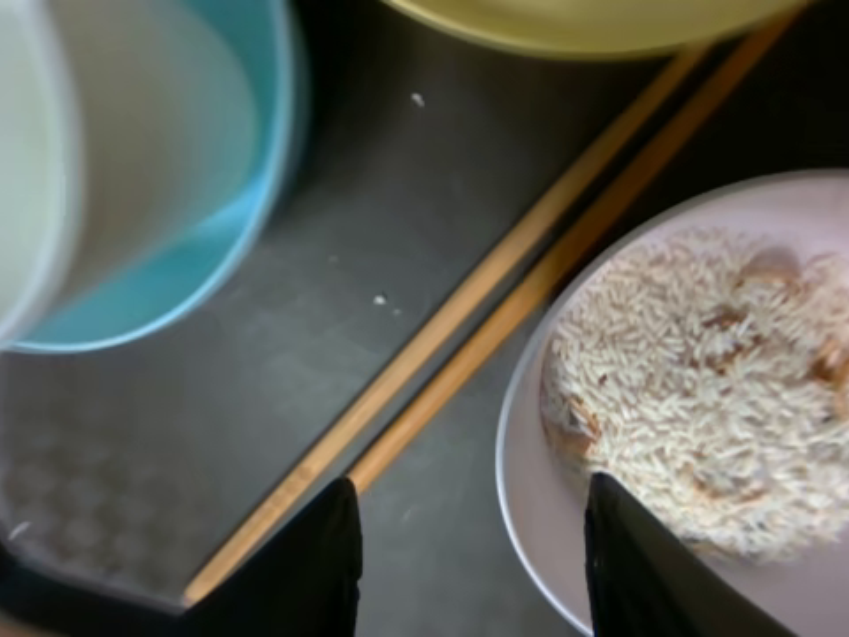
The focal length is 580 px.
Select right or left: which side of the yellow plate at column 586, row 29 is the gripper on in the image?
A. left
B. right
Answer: A
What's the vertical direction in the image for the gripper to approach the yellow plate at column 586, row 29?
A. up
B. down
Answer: A
